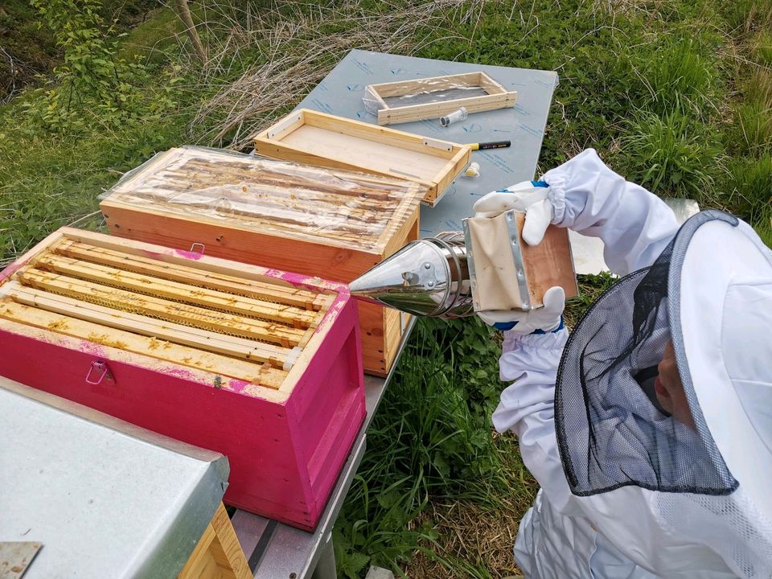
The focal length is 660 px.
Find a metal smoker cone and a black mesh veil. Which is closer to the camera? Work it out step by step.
Metal smoker cone: pixel (421, 279), depth ≈ 76.0 cm
Black mesh veil: pixel (627, 399), depth ≈ 65.6 cm
Depths: 65.6 < 76.0
Closer: black mesh veil
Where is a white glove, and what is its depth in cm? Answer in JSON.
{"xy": [531, 318], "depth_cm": 81.9}
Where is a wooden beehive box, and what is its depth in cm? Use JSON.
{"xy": [274, 222], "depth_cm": 90.0}
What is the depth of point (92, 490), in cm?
49.6
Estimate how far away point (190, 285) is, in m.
0.806
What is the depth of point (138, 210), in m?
0.910
